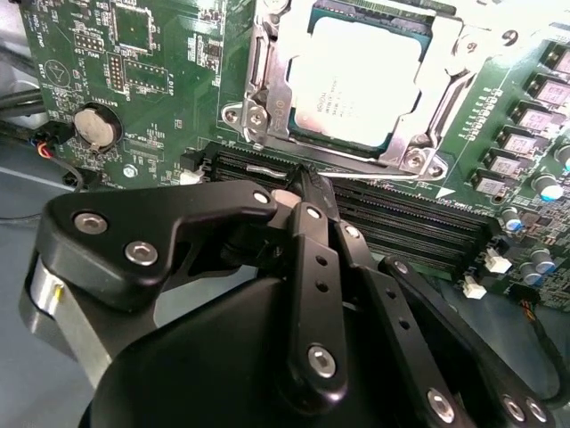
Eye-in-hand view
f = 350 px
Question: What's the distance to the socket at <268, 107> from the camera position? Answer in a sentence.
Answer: Relative to the camera, the socket at <268, 107> sits at a depth of 0.148 metres.

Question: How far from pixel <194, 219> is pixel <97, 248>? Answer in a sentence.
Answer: Pixel <97, 248> and pixel <194, 219> are 0.026 metres apart.

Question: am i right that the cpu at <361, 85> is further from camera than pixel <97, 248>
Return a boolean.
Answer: True

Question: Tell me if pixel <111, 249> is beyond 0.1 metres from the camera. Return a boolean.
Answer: False

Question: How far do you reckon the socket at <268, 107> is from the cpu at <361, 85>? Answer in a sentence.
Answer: The distance from the socket at <268, 107> to the cpu at <361, 85> is 0.039 metres.

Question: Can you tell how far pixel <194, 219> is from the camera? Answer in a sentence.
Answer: Along the camera's viewing axis, pixel <194, 219> is 0.090 metres out.

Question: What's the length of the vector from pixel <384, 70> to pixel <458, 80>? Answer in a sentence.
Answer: The 3D distance between pixel <384, 70> and pixel <458, 80> comes to 0.028 metres.

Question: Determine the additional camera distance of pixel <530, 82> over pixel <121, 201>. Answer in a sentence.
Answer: Compared with pixel <121, 201>, pixel <530, 82> is farther from the lens by 0.047 metres.

